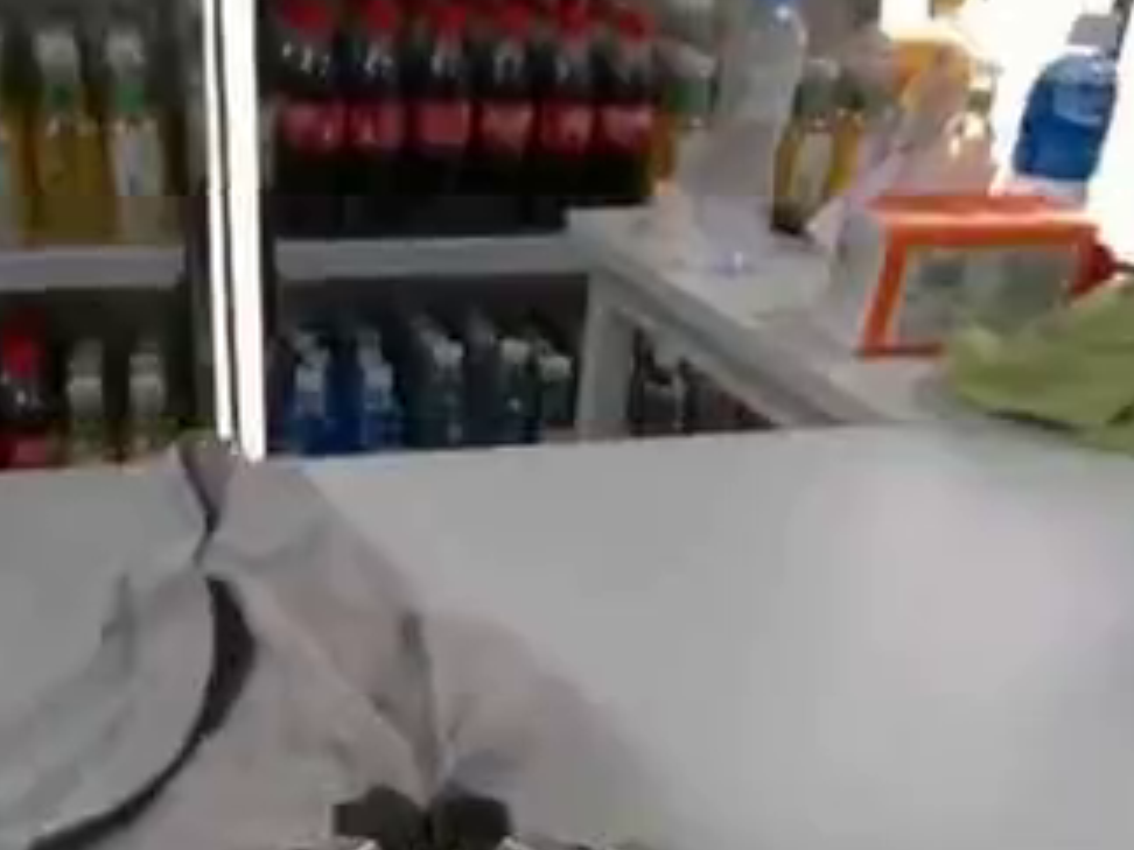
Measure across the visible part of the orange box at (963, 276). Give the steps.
Physical size ≈ 15.9 cm
Endpoints: (831, 276), (1083, 276)
Size in the image = 1083 - 831 = 252 px
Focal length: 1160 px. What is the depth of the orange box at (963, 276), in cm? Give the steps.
Distance from the camera = focal length · physical size / size in the image = 1160 · 15.9 / 252 = 73.2 cm
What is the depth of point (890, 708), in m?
0.402
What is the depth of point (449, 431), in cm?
137.9
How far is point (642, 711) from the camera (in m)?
0.396
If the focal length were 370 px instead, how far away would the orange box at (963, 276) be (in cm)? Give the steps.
Distance from the camera = focal length · physical size / size in the image = 370 · 15.9 / 252 = 23.3 cm
